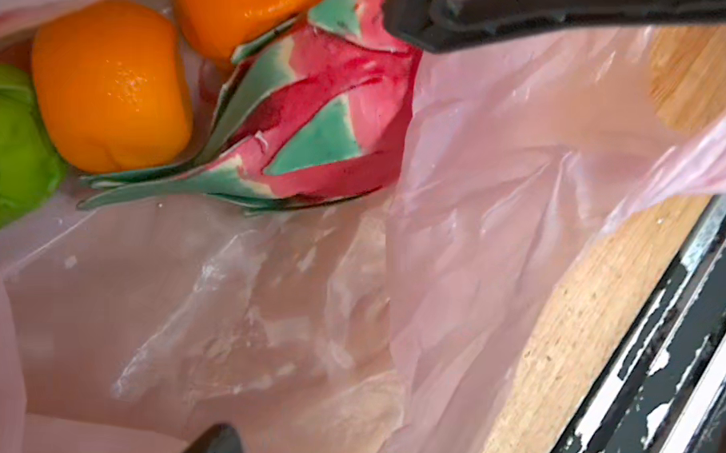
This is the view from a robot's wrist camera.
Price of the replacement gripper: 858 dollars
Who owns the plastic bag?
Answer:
I can't tell who owns it from the photo.
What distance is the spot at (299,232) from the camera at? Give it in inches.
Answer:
11.8 in
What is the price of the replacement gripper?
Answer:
The replacement gripper costs 858 dollars.
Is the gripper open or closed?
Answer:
The gripper looks open.
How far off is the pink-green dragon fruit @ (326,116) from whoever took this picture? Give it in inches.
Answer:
8.9 in
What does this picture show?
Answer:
A pink and green dragon fruit, two orange objects and part of a green one lie in or on a thin pink plastic bag on a wooden surface, with dark gripper parts at the edges.
